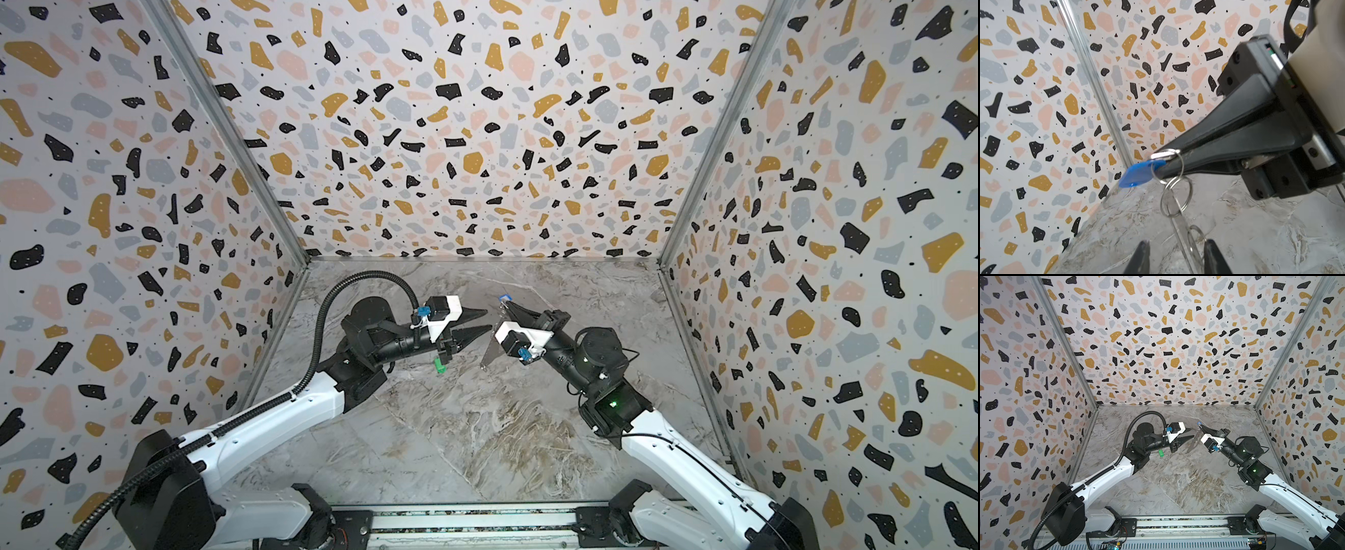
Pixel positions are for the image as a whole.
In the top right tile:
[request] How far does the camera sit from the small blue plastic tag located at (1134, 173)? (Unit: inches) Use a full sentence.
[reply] Seen from the camera, the small blue plastic tag located at (1134, 173) lies at a depth of 4.6in.
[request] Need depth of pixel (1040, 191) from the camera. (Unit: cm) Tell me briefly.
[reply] In camera coordinates, pixel (1040, 191) has a depth of 56.5cm.
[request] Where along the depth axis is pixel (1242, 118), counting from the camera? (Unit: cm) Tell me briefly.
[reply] Looking through the camera, pixel (1242, 118) is about 11.0cm away.
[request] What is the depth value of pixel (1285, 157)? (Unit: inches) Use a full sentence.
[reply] Relative to the camera, pixel (1285, 157) sits at a depth of 4.8in.
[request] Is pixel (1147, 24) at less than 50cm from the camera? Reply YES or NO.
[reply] NO
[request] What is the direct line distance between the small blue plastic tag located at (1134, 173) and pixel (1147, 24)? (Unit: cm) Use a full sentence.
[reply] The distance separating the small blue plastic tag located at (1134, 173) and pixel (1147, 24) is roughly 62.5cm.
